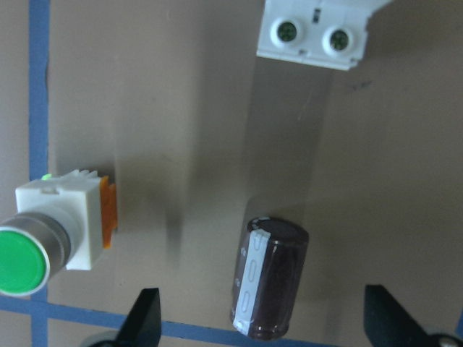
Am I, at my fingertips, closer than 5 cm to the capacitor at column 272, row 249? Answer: Yep.
